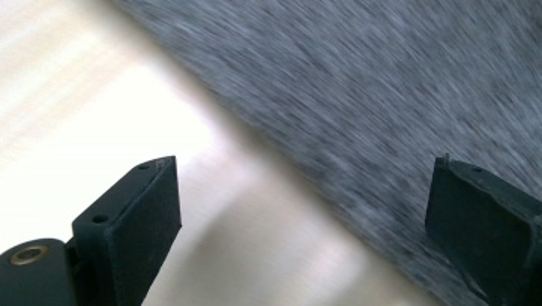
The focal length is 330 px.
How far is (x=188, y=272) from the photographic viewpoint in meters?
0.11

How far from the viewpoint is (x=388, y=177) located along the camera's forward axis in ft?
0.35

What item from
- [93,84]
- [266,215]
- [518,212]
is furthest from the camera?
[93,84]

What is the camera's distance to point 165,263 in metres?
0.11

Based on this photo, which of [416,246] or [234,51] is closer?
[416,246]

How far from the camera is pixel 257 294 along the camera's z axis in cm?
10.9

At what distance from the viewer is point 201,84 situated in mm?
141

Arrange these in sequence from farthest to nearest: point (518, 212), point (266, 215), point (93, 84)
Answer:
point (93, 84) > point (266, 215) > point (518, 212)

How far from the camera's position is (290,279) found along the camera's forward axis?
0.11 meters

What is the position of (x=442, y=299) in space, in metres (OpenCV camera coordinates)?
(0.057, 0.049, 0.106)

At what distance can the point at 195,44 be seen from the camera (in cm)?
14.4

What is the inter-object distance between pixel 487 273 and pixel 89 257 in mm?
85

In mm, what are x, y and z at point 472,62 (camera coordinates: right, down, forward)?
(85, -38, 137)

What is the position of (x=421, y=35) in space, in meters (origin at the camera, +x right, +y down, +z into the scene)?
(0.065, -0.051, 0.141)

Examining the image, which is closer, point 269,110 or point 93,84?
point 269,110

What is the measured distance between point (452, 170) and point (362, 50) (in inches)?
2.78

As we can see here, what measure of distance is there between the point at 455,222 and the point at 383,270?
1.50 inches

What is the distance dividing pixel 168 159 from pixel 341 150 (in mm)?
56

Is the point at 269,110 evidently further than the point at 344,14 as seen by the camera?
No

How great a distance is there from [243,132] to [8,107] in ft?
0.33

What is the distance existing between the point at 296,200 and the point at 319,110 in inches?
1.34

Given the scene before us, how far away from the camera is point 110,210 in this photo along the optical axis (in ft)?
0.22

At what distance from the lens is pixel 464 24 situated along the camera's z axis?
14.6 cm
